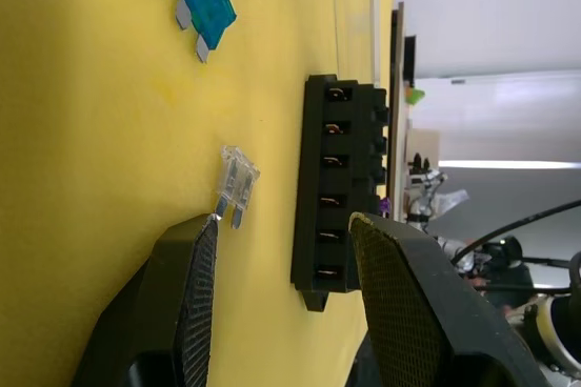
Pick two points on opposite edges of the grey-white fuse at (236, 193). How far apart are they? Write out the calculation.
Physical span ≈ 2.2 cm
Opposite edges: (233, 227), (241, 151)
Span in pixels = √((241 − 233)² + (227 − 151)²) = 76 px
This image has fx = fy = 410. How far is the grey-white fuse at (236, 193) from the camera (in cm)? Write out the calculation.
Distance from the camera = focal length × physical span / span in pixels = 410 × 2.2 / 76 = 11.9 cm
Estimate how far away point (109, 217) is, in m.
0.07
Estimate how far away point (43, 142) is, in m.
0.06
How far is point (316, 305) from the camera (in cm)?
19.1
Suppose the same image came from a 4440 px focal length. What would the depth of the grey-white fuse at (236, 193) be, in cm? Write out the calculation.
Distance from the camera = focal length × physical span / span in pixels = 4440 × 2.2 / 76 = 128.5 cm
